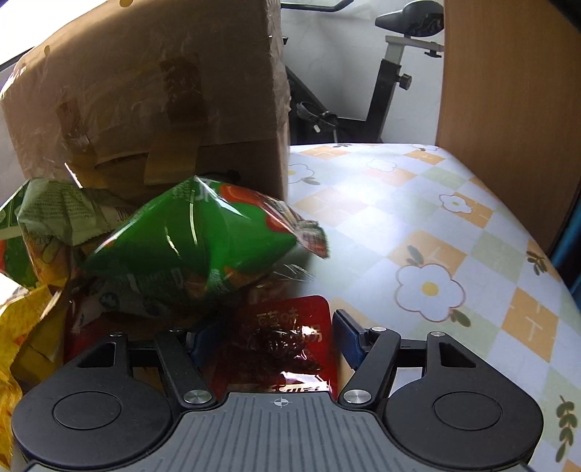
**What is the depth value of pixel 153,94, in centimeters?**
15.3 centimeters.

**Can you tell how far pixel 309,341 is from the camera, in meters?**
0.126 meters.

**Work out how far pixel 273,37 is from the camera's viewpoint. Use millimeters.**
142 millimeters.

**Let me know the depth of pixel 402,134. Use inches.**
39.1 inches.

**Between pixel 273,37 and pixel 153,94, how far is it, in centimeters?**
9.3 centimeters.

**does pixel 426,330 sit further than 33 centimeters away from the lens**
No.

